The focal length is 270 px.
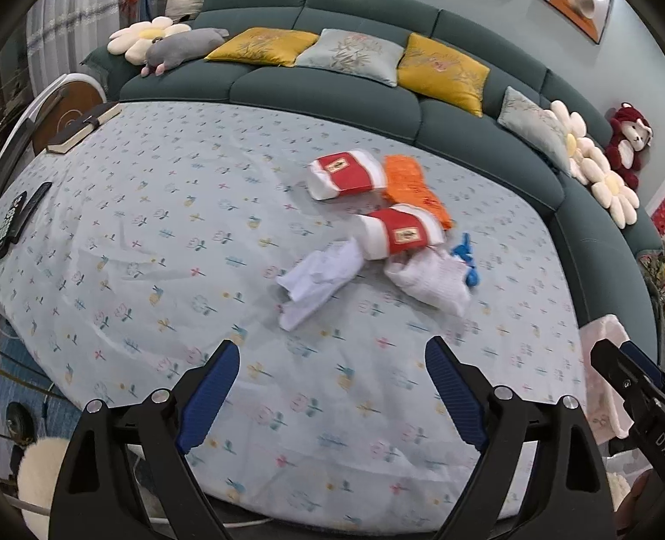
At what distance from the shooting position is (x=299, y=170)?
14.32 inches

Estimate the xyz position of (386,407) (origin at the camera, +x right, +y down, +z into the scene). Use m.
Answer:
(0.046, 0.118, 0.202)

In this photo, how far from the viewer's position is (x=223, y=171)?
1.105 feet

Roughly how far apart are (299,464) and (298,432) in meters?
0.028

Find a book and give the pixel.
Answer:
[82, 127]

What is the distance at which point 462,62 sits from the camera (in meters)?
0.832

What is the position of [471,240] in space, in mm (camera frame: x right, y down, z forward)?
(203, -43, 346)

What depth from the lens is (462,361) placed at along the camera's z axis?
0.237 meters

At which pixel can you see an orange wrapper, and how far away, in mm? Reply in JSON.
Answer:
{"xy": [413, 190], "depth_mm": 347}

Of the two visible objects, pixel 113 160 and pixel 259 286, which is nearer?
pixel 259 286

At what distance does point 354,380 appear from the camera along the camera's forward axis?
212 mm

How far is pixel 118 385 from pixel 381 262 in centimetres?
29.9

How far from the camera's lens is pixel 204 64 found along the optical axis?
2.582 feet

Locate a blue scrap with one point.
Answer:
(466, 260)

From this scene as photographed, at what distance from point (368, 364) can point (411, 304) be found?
3.22 inches

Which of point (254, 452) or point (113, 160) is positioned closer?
point (254, 452)

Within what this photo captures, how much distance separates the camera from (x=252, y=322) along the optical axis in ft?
0.740

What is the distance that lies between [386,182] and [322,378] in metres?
0.258

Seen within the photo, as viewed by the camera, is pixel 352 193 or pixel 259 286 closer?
pixel 259 286

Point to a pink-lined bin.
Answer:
(597, 398)

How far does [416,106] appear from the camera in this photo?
81.7 centimetres
